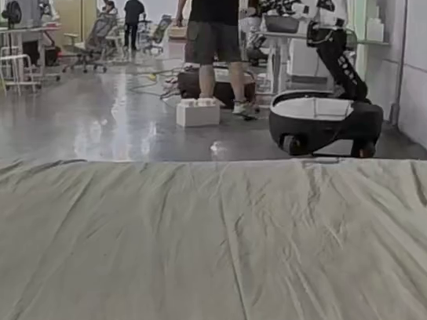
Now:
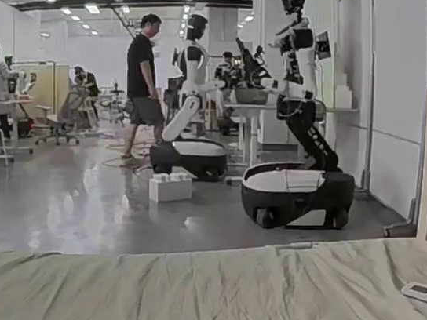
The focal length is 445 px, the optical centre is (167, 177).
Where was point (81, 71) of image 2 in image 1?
[109, 0]
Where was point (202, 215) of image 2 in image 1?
[229, 141]
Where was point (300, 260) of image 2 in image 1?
[326, 172]
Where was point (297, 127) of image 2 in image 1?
[326, 55]
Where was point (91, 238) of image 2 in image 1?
[117, 158]
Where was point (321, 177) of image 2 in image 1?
[349, 107]
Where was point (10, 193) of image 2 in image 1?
[37, 118]
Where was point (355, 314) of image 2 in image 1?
[380, 223]
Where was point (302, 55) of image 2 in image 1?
out of view
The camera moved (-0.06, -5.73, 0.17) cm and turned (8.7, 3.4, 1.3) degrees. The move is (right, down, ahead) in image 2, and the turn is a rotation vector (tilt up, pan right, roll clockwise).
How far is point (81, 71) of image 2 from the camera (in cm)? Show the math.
Match in image 1: (109, 0)
Lens distortion: too large to triangulate
Estimated depth ~ 664.8 cm
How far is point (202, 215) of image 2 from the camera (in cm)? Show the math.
Match in image 1: (229, 141)
Lens distortion: small
Corrected for the turn = (229, 141) rotated by (-8.7, -3.4, -1.3) degrees = (202, 208)
Disparity in y = 208 - 215 = -7 px, too small to triangulate
Estimated depth ~ 309.4 cm
